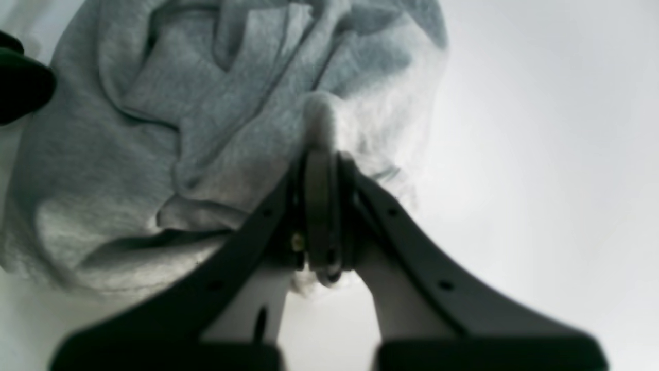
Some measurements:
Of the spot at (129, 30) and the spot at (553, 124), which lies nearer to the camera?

spot at (129, 30)

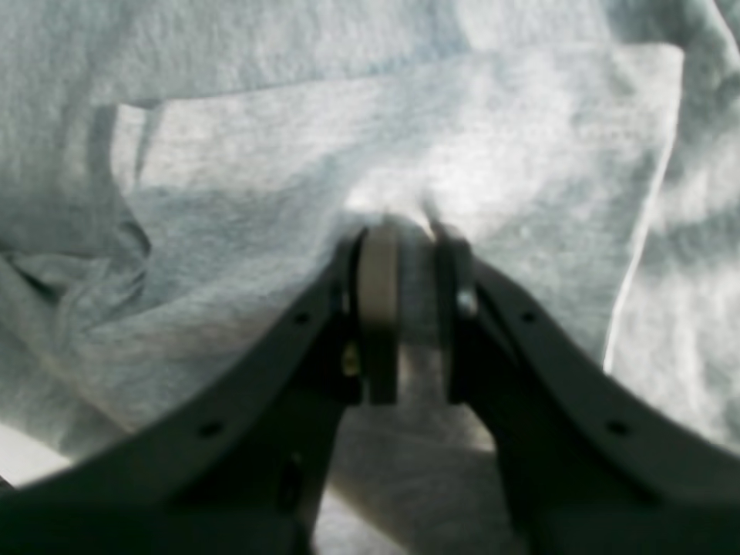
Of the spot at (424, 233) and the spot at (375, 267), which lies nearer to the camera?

spot at (375, 267)

